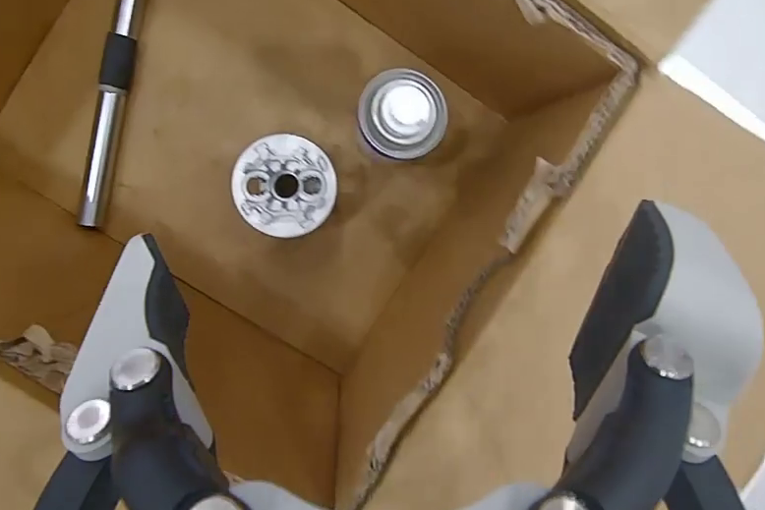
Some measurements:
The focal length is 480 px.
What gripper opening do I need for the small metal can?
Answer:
Around 5.4 centimeters across.
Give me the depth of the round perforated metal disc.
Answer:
28.3 centimeters, roughly.
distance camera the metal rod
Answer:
The camera is 30.0 centimeters from the metal rod.
